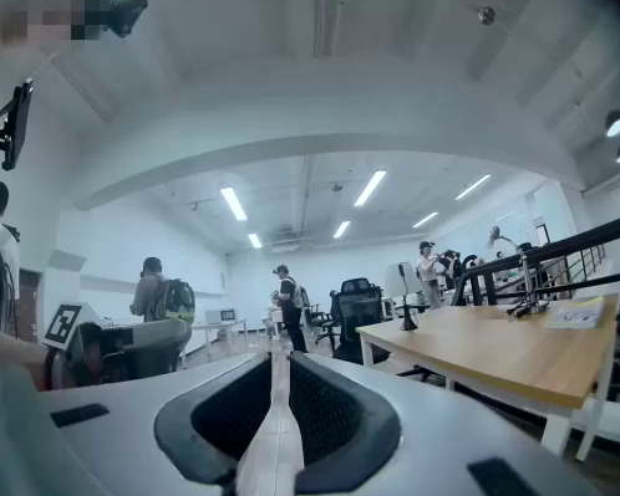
Depth reading at the surface at (357, 342)? Give it in m. A rough figure will do.
Answer:
1.9
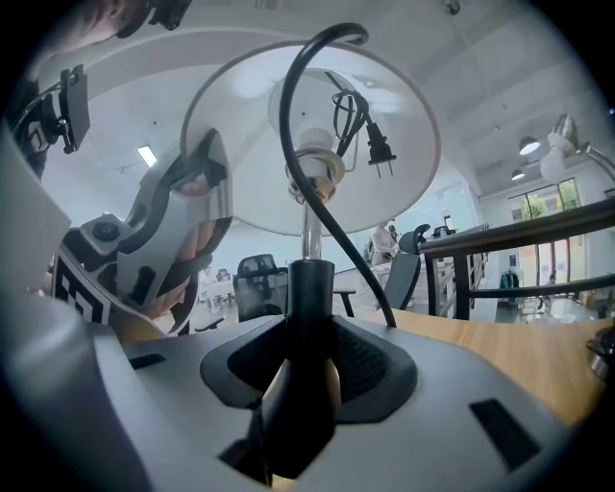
Depth reading at the surface at (270, 276)? Give it in m. A rough figure will do.
Answer:
1.1
